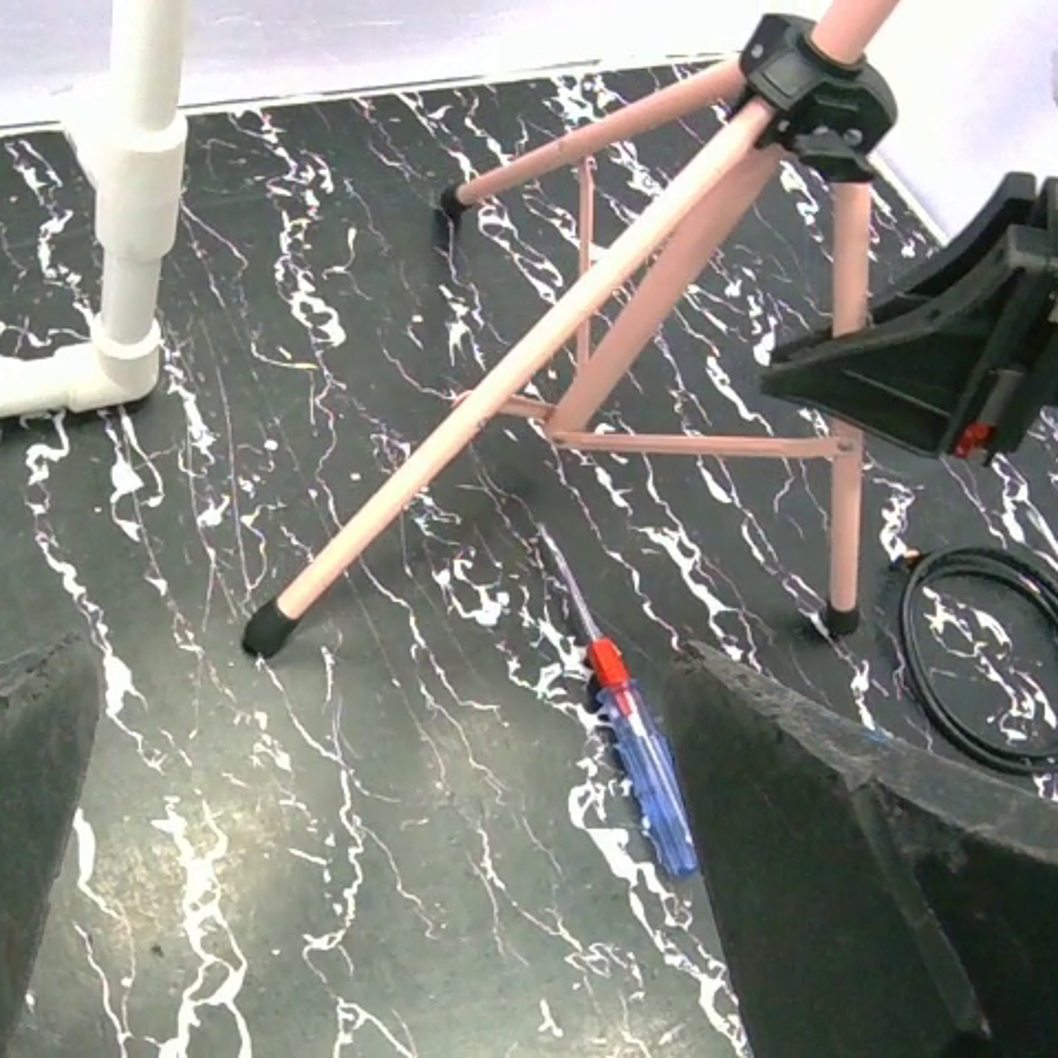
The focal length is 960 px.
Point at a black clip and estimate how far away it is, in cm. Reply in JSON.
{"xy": [827, 98], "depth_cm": 32.3}
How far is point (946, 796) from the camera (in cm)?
8.4
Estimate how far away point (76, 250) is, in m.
0.551
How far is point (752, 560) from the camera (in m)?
0.568
